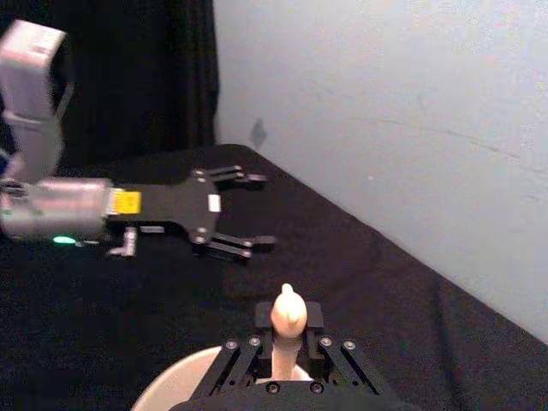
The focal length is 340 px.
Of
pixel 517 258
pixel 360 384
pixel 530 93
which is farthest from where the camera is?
pixel 517 258

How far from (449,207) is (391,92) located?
0.169m

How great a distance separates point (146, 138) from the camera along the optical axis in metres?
0.874

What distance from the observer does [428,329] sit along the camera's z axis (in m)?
0.362

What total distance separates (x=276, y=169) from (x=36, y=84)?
0.541 m

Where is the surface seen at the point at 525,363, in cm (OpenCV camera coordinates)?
(25.0, 15.6, 33.0)

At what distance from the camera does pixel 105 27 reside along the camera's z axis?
2.401 ft

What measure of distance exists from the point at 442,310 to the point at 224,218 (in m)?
0.326

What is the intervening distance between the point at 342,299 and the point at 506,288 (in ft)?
0.616

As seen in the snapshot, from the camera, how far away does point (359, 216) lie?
1.819ft

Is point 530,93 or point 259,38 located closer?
point 530,93

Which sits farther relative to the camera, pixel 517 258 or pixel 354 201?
pixel 354 201

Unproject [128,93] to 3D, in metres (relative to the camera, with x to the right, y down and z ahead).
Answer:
(-0.348, -0.270, 0.808)

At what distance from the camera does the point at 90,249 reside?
0.448m

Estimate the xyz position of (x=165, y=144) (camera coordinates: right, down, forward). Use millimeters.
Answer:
(-287, -166, 905)

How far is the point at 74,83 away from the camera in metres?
0.745

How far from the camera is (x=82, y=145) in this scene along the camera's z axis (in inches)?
31.70

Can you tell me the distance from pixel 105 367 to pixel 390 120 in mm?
441

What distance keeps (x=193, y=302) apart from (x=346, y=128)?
1.139 ft

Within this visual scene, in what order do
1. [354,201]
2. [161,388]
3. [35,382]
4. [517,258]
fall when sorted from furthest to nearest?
[354,201] > [517,258] > [35,382] > [161,388]

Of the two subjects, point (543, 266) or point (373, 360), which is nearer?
point (373, 360)

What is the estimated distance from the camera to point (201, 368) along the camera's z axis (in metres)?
0.245

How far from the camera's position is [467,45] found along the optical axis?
1.174 ft
